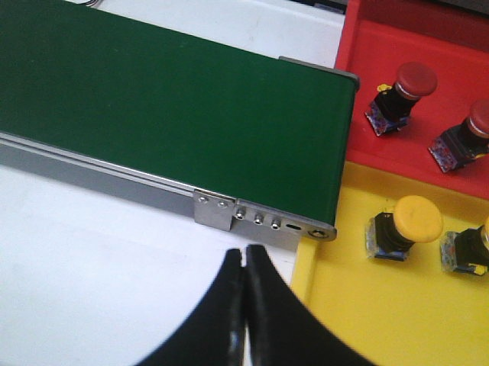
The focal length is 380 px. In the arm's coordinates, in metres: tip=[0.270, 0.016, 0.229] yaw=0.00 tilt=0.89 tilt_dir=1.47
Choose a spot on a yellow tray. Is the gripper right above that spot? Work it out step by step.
Yellow tray: pixel (382, 313)
Spot straight below the gripper: (220, 350)
Error right in the picture ≈ 0.137 m
Error up in the picture ≈ 0.028 m
Picture right, in the arm's axes = (cos(yaw), sin(yaw)) = (cos(0.00), sin(0.00)) = (1.000, 0.000)
Picture up, in the arm's axes = (-sin(yaw), cos(yaw)) = (0.000, 1.000)
Move = error right · picture right + error up · picture up = 0.137 · (1.000, 0.000) + 0.028 · (0.000, 1.000) = (0.137, 0.028) m
New position = tip + move = (0.270, 0.016) + (0.137, 0.028) = (0.407, 0.044) m
Length of the move = √(0.137² + 0.028²) = 0.140 m
Lined up (within 0.02 m)? 0.140 ≥ 0.02, so no
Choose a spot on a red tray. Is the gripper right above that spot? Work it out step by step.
Red tray: pixel (457, 85)
Spot straight below the gripper: (220, 350)
Error right in the picture ≈ 0.276 m
Error up in the picture ≈ 0.285 m
Picture right, in the arm's axes = (cos(yaw), sin(yaw)) = (cos(0.00), sin(0.00)) = (1.000, 0.000)
Picture up, in the arm's axes = (-sin(yaw), cos(yaw)) = (0.000, 1.000)
Move = error right · picture right + error up · picture up = 0.276 · (1.000, 0.000) + 0.285 · (0.000, 1.000) = (0.276, 0.285) m
New position = tip + move = (0.270, 0.016) + (0.276, 0.285) = (0.546, 0.301) m
Length of the move = √(0.276² + 0.285²) = 0.397 m
Lined up (within 0.02 m)? 0.397 ≥ 0.02, so no
